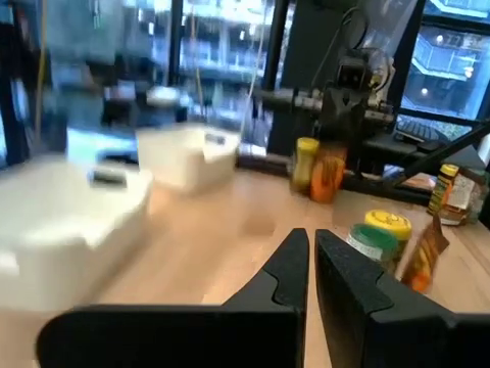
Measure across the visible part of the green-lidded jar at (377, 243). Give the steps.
Actual size ≈ 4.4 cm
Endpoints: (352, 227), (394, 255)
Size in the image = √((394 - 352)² + (255 - 227)²) = 50 px
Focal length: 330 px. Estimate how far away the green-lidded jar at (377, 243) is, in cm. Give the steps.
Distance = focal length · actual size / size in the image = 330 · 4.4 / 50 = 29.0 cm
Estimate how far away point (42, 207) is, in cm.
41.4
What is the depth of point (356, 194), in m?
0.724
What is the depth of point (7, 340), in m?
0.263
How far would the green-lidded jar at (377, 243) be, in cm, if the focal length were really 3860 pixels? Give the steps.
Distance = focal length · actual size / size in the image = 3860 · 4.4 / 50 = 339.7 cm
